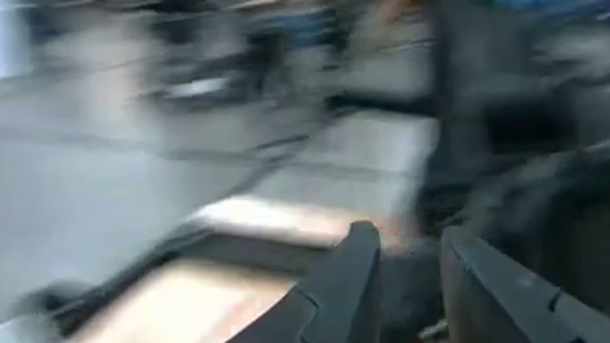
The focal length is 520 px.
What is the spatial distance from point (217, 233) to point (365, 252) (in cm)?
66.4

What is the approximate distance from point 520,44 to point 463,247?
32.3cm

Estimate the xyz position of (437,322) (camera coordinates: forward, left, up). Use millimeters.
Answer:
(300, -78, -89)

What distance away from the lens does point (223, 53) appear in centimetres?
372.1

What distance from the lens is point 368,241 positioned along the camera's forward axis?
9.3 cm

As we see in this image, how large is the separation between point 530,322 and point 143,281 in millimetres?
655

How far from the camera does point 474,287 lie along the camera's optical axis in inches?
3.08

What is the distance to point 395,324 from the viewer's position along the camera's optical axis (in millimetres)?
289

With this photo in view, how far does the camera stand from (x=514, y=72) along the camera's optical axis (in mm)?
346

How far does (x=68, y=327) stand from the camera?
570 millimetres

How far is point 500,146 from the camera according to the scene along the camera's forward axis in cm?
32.3

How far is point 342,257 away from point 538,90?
291mm

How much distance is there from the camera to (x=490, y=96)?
326 millimetres

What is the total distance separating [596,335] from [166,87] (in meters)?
4.18

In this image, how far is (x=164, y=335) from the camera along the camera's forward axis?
571 millimetres

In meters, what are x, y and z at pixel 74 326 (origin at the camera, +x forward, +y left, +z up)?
(0.576, 0.239, -0.162)

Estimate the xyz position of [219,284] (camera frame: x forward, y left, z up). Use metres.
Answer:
(0.646, 0.101, -0.136)
